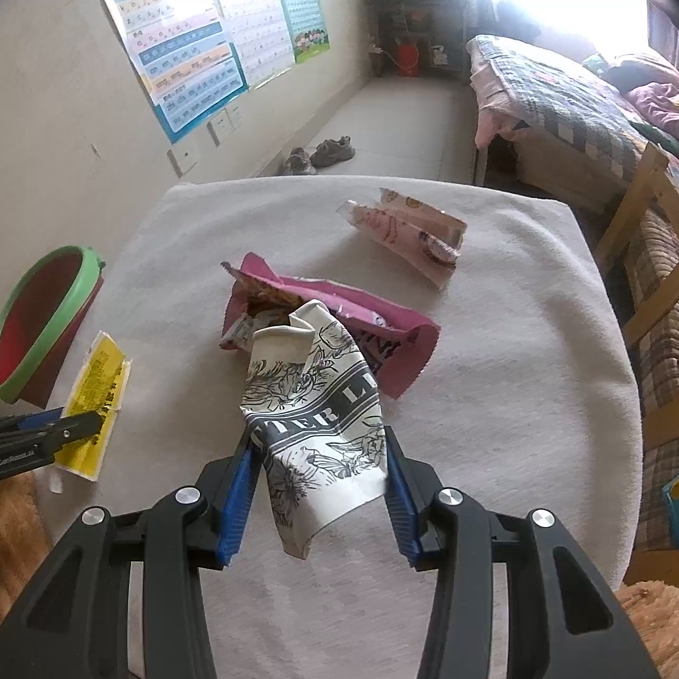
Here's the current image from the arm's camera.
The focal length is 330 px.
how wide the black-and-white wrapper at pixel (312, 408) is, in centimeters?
Just about 4.4 cm.
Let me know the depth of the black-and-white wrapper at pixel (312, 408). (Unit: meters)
I'd estimate 0.112 m.
